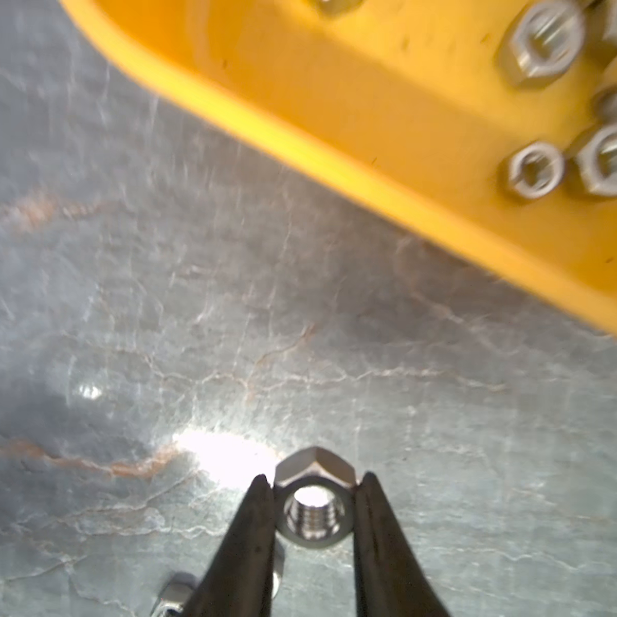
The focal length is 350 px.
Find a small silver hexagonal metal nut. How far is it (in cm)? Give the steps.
Position in the image: (315, 481)
Edge pixels: (274, 494), (353, 500)
Apparent span = sqrt((353 - 274)^2 + (500 - 494)^2) = 79 px
Actual span: about 2.1 cm
Depth = focal length * actual span / apparent span = 350 * 2.1 / 79 = 9.3 cm
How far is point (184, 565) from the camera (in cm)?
15.8
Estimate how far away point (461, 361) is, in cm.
14.6
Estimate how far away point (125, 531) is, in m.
0.156
